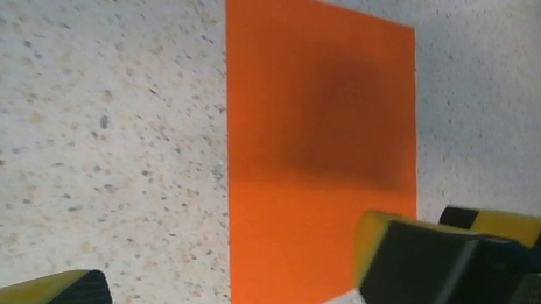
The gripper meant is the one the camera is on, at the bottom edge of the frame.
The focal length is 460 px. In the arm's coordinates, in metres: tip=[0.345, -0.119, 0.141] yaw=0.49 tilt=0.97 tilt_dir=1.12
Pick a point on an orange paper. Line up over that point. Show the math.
Orange paper: at (321, 75)
Spot straight below the gripper: (64, 220)
Gap right in the image ≈ 0.155 m
Gap up in the image ≈ 0.075 m
Image right, in the arm's axes = (cos(yaw), sin(yaw)) = (cos(0.49), sin(0.49)) = (0.882, 0.471)
Image up, in the arm's axes = (-sin(yaw), cos(yaw)) = (-0.471, 0.882)
Move = gap right × image right + gap up × image up = 0.155 × (0.882, 0.471) + 0.075 × (-0.471, 0.882) = (0.101, 0.139) m
New position = tip + move = (0.345, -0.119) + (0.101, 0.139) = (0.446, 0.020) m
Distance to move = √(0.101² + 0.139²) = 0.172 m
Lined up to begin with (within 0.02 m)? 0.172 ≥ 0.02, so no
